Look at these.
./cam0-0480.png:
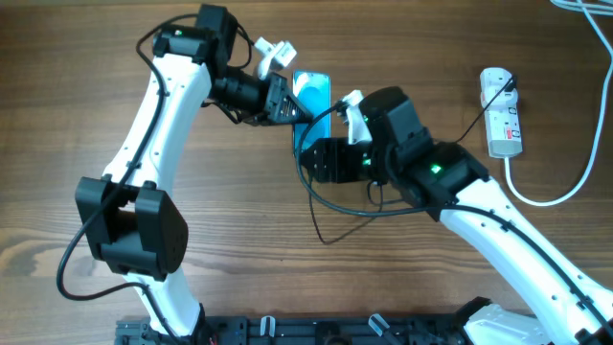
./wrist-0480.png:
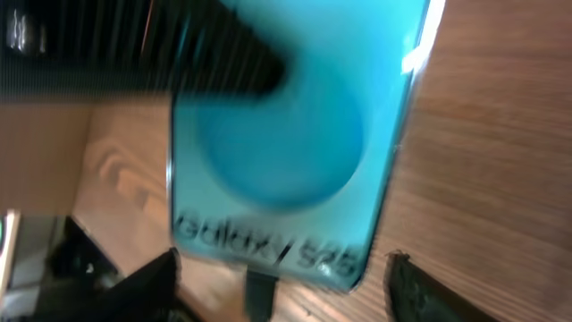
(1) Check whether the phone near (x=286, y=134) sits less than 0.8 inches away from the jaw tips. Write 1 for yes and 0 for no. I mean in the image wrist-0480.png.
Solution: 0
